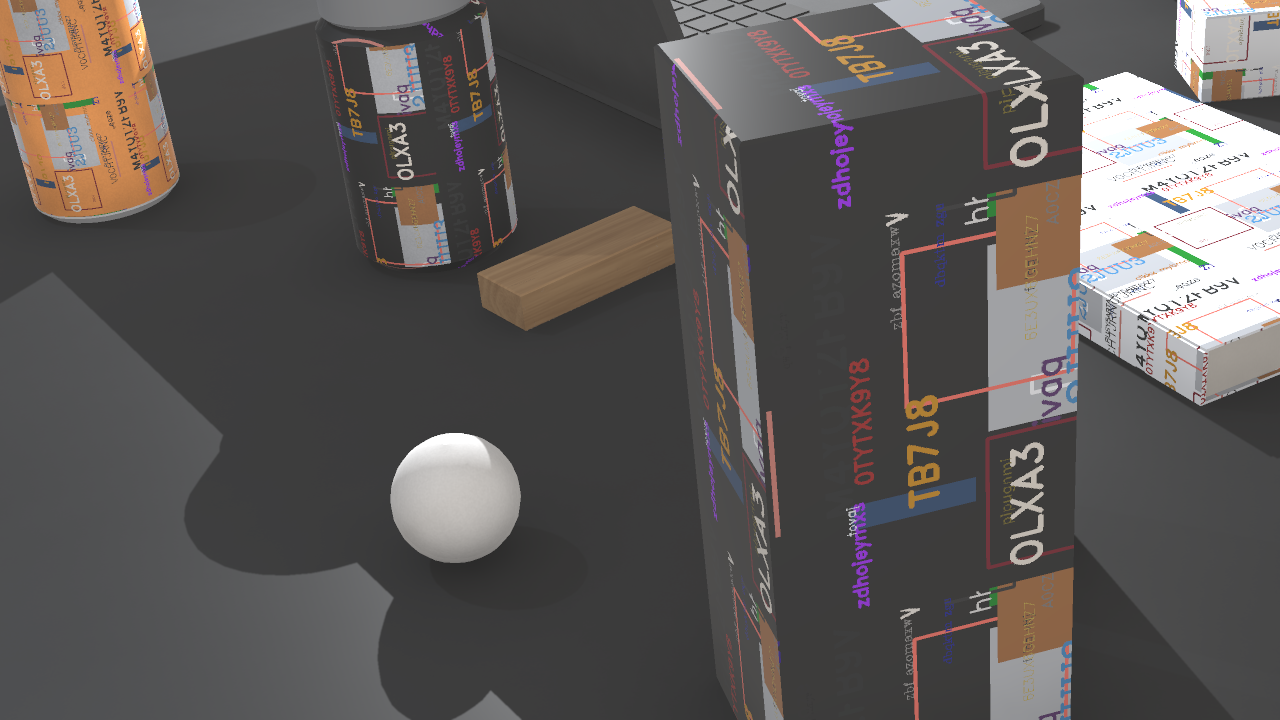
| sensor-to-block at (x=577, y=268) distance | 71 cm. |
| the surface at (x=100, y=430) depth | 67 cm. |
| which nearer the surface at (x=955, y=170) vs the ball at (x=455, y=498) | The surface at (x=955, y=170). |
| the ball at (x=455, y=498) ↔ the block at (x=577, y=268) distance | 18 cm. |
